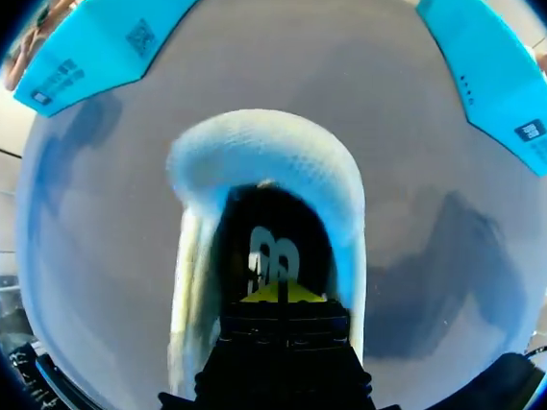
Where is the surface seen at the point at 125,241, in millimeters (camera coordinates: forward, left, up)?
(155, 143, -34)

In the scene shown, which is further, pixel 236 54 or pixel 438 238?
pixel 236 54

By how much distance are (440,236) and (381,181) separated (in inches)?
3.37

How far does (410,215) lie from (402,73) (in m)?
0.161

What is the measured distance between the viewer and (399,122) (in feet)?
0.500

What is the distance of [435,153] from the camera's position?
5.84 inches

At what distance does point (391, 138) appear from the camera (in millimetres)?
151

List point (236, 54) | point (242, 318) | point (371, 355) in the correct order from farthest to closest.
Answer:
point (236, 54) > point (371, 355) > point (242, 318)

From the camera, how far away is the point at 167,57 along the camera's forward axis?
0.567 ft

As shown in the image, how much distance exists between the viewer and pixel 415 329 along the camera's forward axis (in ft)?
0.442

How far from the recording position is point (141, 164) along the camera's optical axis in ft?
0.525

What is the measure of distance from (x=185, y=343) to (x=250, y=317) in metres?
0.033

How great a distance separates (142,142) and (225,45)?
0.450 ft

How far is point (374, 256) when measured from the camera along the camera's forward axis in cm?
14.4

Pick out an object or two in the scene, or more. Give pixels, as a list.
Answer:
- white collar (261, 143)

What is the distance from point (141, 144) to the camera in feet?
0.532

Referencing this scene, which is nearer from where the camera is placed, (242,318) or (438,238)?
(242,318)

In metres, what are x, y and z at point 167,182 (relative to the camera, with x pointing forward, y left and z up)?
(0.157, 0.091, 0.019)
